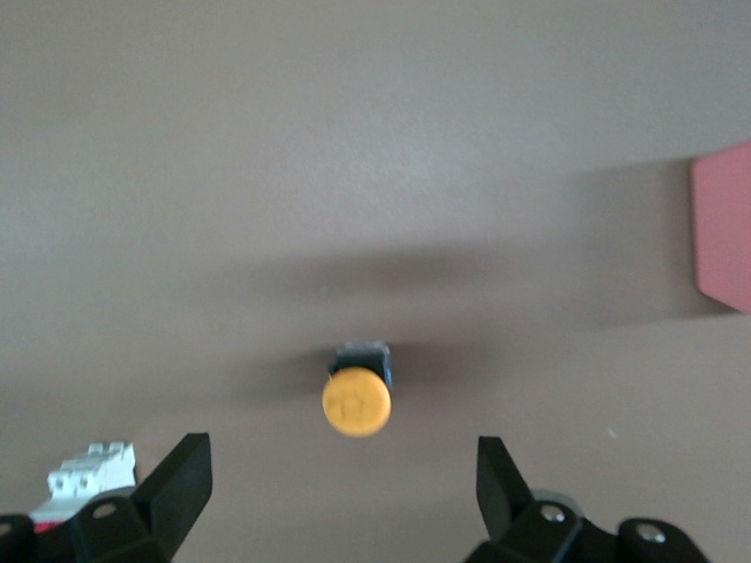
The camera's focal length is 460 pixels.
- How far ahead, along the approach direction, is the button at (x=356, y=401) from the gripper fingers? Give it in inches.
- 3.8in
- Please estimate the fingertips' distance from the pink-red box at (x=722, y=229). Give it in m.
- 0.273m
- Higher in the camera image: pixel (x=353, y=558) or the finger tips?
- The finger tips
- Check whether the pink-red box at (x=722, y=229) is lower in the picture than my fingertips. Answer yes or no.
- No
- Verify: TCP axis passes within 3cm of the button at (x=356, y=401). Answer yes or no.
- Yes
